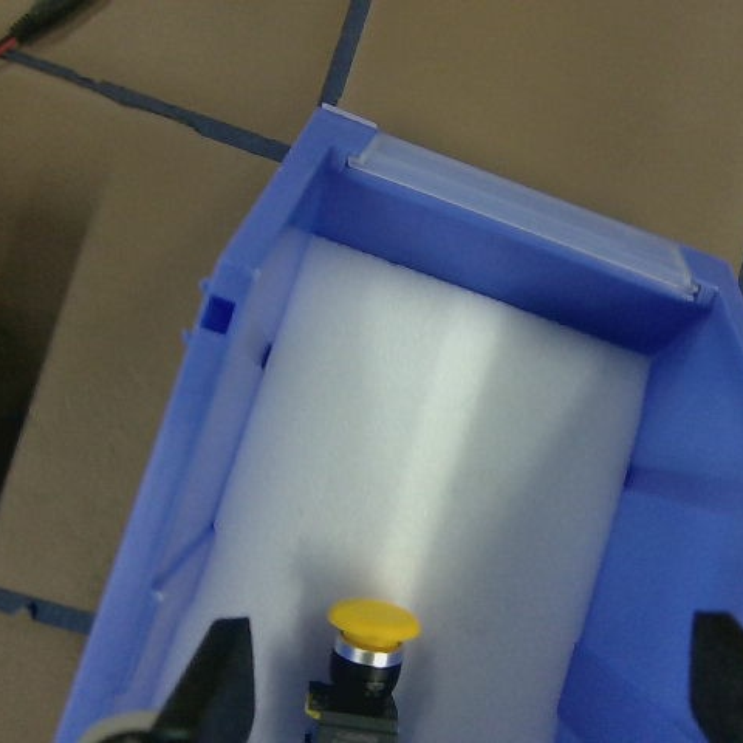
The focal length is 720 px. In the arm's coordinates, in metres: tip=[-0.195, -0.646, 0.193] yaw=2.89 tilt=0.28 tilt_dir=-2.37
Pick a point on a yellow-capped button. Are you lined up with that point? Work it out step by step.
Yellow-capped button: at (375, 626)
Where the gripper would land: (390, 549)
Offset right in the image ≈ -0.010 m
Offset up in the image ≈ -0.027 m
Image right, in the arm's axes = (cos(yaw), sin(yaw)) = (cos(2.89), sin(2.89)) = (-0.969, 0.249)
Image up, in the arm's axes = (-sin(yaw), cos(yaw)) = (-0.249, -0.969)
Move = offset right × image right + offset up × image up = -0.010 × (-0.969, 0.249) + (-0.027) × (-0.249, -0.969) = (0.016, 0.024) m
Goal = tip + move = (-0.195, -0.646) + (0.016, 0.024) = (-0.179, -0.622) m
Distance to move = √(0.016² + 0.024²) = 0.029 m
Lined up (within 0.02 m)? 0.029 ≥ 0.02, so no
